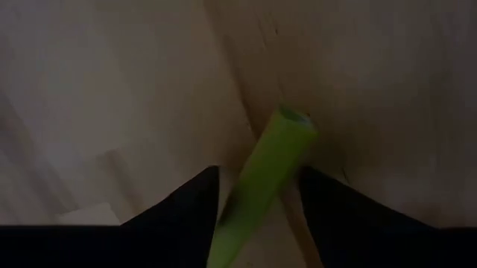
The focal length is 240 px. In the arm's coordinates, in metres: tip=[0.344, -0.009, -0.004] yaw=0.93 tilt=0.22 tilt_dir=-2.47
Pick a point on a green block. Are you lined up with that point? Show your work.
Green block: pixel (265, 189)
Going straight down, the gripper lands at: (262, 178)
Error right in the image: about 0.003 m
Error up in the image: about 0.004 m
Image right, in the arm's axes = (cos(yaw), sin(yaw)) = (cos(0.93), sin(0.93)) = (0.598, 0.802)
Image up, in the arm's axes = (-sin(yaw), cos(yaw)) = (-0.802, 0.598)
Move = error right * image right + error up * image up = 0.003 * (0.598, 0.802) + 0.004 * (-0.802, 0.598) = (-0.001, 0.005) m
Goal = tip + move = (0.344, -0.009) + (-0.001, 0.005) = (0.343, -0.004) m
Length of the move = sqrt((-0.001)^2 + 0.005^2) = 0.005 m
Lined up (within 0.02 m)? 0.005 < 0.02, so yes
